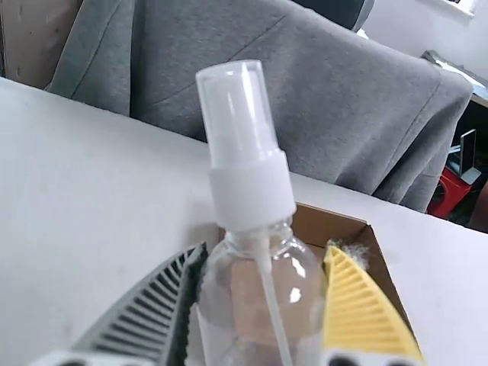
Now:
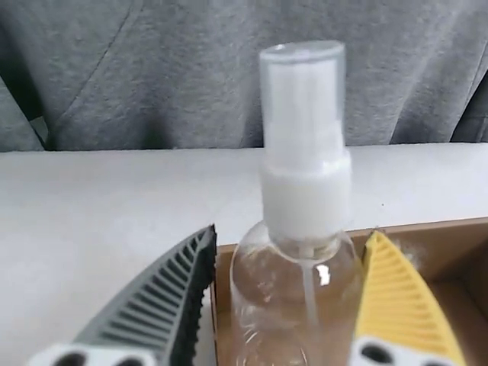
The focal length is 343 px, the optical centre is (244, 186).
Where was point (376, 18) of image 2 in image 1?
[341, 110]
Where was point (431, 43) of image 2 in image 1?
[369, 132]
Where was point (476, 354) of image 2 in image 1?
hidden
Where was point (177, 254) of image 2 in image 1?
on the gripper
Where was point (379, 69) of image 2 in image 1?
[336, 138]
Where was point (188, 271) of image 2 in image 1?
on the gripper
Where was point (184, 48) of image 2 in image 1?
hidden
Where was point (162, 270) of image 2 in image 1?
on the gripper
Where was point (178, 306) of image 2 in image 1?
on the gripper
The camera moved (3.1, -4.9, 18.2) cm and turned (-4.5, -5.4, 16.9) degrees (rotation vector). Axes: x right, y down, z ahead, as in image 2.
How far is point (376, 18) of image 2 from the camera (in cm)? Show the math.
Same point in image 1: (341, 110)
Lens distortion: small
Corrected for the turn = (341, 110) rotated by (4.5, 5.4, -16.9) degrees = (347, 47)
Shift in x = 347 - 376 = -29 px
Pixels from centre = 347 - 244 = 103 px
Depth = (focal length * move right - pixels from centre * move ahead) / shift = (343 * 3.1 - 103 * 18.2) / (-29) = (1063.3 - 1874.6) / (-29) = -811.3 / (-29) = 28.0 cm
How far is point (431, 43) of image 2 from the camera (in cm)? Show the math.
Same point in image 1: (369, 132)
Lens distortion: small
Corrected for the turn = (369, 132) rotated by (4.5, 5.4, -16.9) degrees = (383, 61)
Shift in x = 383 - 431 = -48 px
Pixels from centre = 383 - 244 = 139 px
Depth = (focal length * move right - pixels from centre * move ahead) / shift = (343 * 3.1 - 139 * 18.2) / (-48) = (1063.3 - 2529.8) / (-48) = -1466.5 / (-48) = 30.6 cm
